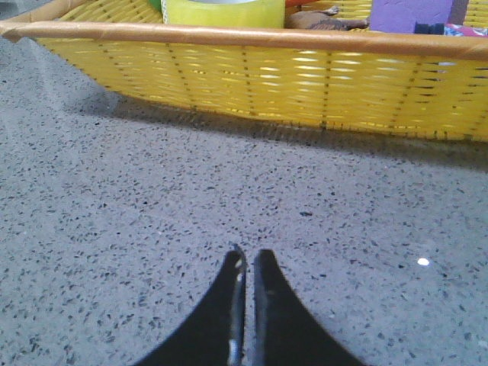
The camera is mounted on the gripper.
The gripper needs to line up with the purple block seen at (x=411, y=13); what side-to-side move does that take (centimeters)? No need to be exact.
13 cm to the right
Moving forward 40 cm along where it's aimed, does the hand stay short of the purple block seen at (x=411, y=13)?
Nope
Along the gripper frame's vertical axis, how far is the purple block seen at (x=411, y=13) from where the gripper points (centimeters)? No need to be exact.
9 cm up
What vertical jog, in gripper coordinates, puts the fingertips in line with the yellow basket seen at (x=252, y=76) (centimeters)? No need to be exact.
5 cm up
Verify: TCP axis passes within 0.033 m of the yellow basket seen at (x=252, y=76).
Nope
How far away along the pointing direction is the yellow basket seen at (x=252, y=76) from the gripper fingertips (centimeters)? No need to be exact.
12 cm
